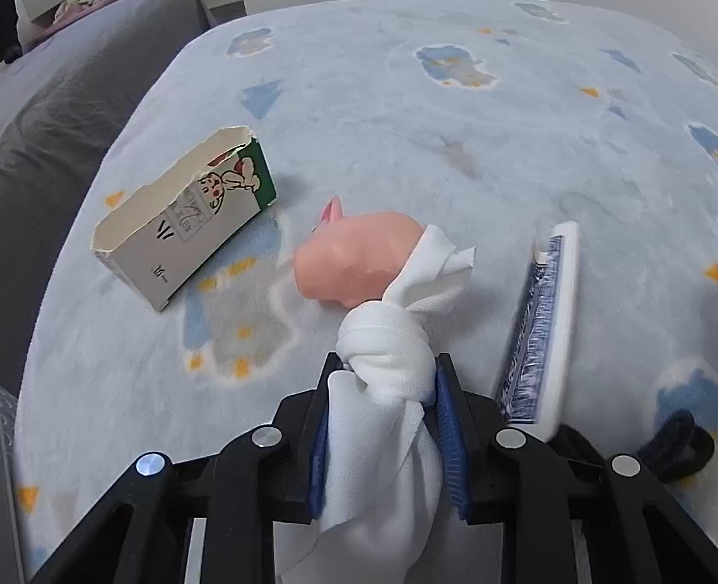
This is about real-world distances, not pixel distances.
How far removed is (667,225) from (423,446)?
0.562 ft

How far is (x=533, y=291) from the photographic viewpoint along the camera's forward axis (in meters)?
0.143

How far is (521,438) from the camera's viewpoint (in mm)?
76

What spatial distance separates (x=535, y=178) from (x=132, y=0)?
0.967m

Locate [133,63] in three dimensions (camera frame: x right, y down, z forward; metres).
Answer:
(-0.436, -0.415, 0.542)

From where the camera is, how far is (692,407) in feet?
0.345

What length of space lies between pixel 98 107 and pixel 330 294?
60.2cm

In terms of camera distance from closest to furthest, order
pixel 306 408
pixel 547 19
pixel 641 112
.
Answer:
pixel 306 408 < pixel 641 112 < pixel 547 19

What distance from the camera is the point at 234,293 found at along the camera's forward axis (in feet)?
0.512

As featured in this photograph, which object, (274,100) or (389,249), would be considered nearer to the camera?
(389,249)

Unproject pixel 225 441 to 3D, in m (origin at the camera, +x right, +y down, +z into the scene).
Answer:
(-0.047, 0.052, 0.122)

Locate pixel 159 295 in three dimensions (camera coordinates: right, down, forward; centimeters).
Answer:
(-8.5, 0.2, 15.0)

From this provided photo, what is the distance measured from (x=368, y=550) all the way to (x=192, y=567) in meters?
0.067

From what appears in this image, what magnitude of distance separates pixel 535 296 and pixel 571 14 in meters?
0.459

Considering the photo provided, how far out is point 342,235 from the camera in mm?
126

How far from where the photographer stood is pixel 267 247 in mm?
168

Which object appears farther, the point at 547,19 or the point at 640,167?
the point at 547,19

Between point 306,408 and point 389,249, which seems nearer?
point 306,408

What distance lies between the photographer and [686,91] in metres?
0.236

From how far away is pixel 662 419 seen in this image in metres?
0.106

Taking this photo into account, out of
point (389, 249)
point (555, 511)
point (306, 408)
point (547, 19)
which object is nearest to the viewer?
point (555, 511)

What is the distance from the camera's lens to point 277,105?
23.7 centimetres

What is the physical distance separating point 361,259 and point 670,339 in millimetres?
132
